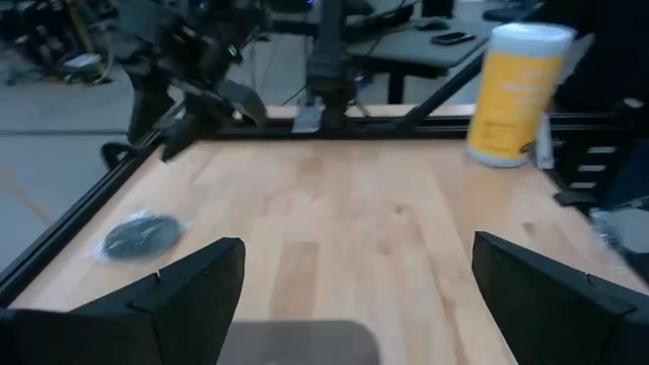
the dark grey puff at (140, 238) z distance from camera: 435 mm
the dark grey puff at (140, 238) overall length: 99 mm
